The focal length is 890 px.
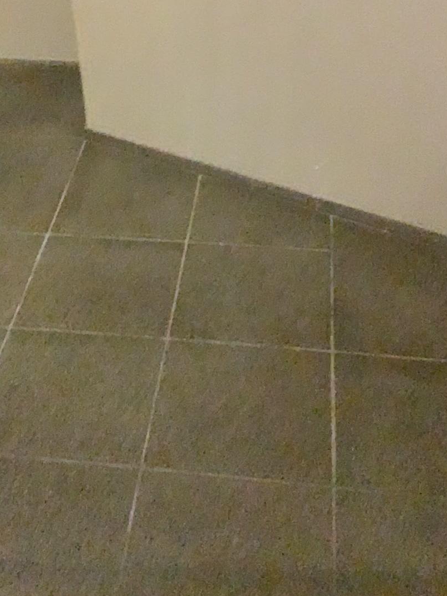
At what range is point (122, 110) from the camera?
3920mm

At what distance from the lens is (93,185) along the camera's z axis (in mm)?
3841

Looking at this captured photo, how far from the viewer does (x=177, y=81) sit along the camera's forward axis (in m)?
3.67

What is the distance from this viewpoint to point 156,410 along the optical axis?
295cm

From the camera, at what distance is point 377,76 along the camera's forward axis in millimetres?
3209

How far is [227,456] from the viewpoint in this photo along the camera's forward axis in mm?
2812

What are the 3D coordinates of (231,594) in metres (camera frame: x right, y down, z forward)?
(0.02, 0.75, 2.37)

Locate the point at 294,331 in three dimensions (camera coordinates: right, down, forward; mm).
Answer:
(250, 115, 3207)

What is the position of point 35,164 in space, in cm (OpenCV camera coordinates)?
(-86, -60, 398)

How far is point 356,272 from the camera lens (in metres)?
3.42

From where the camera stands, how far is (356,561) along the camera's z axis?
252 cm

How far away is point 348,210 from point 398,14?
885mm

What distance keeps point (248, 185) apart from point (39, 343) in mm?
1186

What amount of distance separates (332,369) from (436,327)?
424 mm

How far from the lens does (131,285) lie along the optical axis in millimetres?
3383
